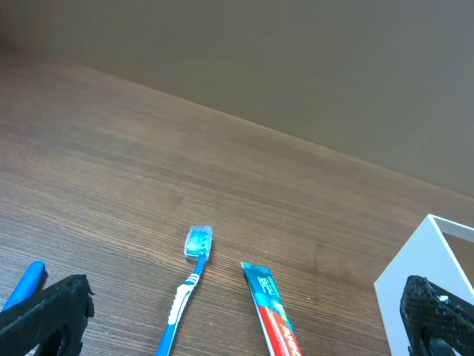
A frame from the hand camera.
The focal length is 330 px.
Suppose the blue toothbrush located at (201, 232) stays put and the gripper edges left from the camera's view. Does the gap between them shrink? yes
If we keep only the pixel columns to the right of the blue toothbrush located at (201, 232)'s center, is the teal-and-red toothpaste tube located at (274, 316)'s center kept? yes
